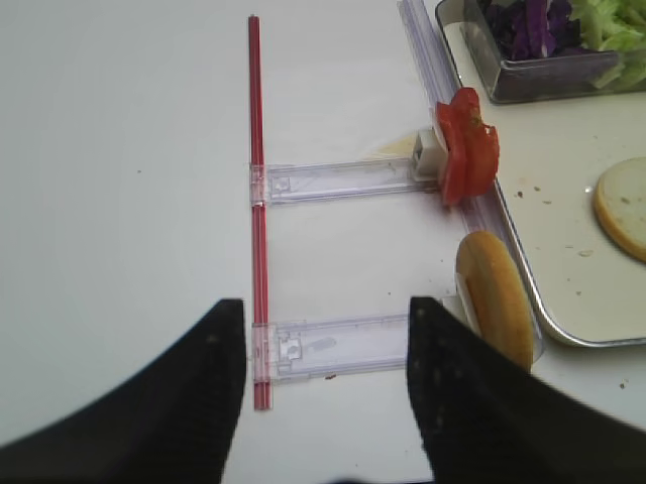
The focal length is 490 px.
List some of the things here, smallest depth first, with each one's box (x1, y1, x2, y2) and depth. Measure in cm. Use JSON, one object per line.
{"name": "round flat bread", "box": [456, 231, 534, 370], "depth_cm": 26.5}
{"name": "red strip", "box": [248, 15, 272, 410], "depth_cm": 31.7}
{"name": "metal tray", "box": [435, 0, 646, 348], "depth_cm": 35.0}
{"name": "red tomato slice", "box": [451, 88, 500, 197], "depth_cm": 35.2}
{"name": "red tomato slice", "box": [436, 103, 467, 207], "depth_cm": 35.3}
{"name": "round flat bread", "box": [594, 157, 646, 262], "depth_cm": 37.6}
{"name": "clear plastic container", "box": [436, 0, 646, 104], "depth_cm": 43.6}
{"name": "purple cabbage", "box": [480, 0, 581, 60], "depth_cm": 46.9}

